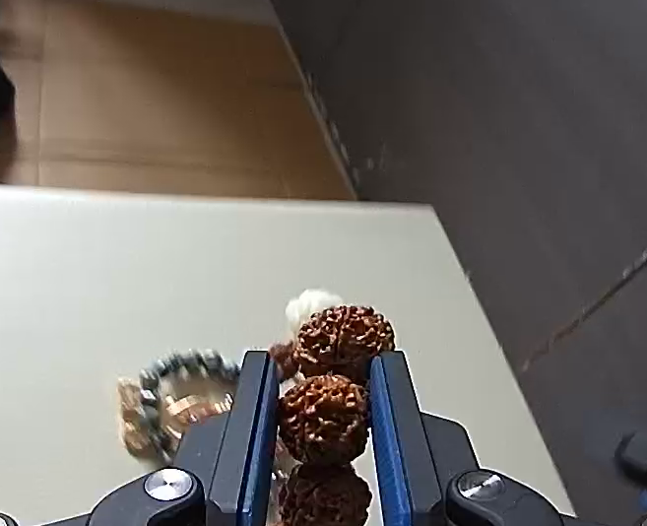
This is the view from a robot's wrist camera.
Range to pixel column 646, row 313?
roughly 23.8 inches
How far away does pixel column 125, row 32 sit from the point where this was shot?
roughly 43.3 inches
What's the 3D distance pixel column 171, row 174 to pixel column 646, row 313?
roughly 27.9 inches
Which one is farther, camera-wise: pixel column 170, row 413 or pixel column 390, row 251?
pixel column 390, row 251
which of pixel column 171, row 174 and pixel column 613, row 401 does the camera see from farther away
pixel column 171, row 174
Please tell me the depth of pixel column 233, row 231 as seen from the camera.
roughly 13.1 inches
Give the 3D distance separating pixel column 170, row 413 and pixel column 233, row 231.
roughly 4.7 inches
